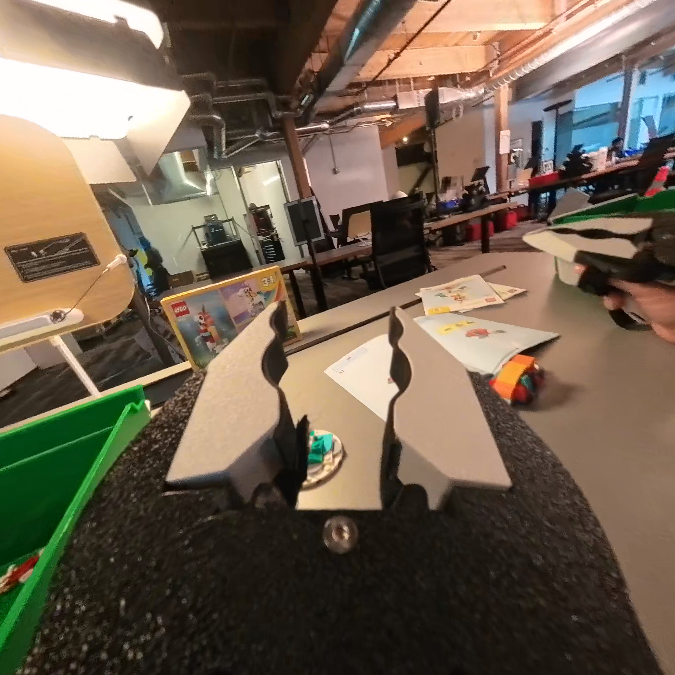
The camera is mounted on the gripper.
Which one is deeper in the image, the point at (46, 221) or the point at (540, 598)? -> the point at (46, 221)
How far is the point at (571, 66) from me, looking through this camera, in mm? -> 4866 millimeters
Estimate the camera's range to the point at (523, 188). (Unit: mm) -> 4815 millimeters
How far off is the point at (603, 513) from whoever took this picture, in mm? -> 163 millimeters
